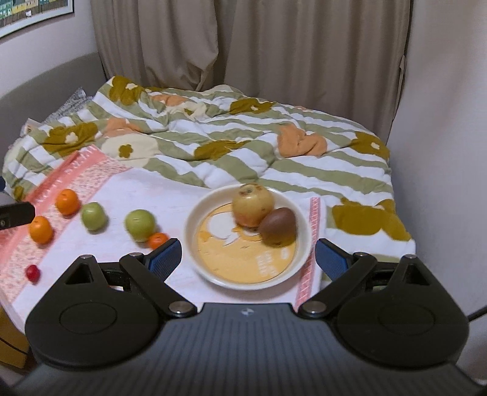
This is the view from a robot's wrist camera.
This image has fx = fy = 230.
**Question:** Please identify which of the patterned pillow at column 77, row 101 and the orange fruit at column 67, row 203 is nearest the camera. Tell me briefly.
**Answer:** The orange fruit, I think.

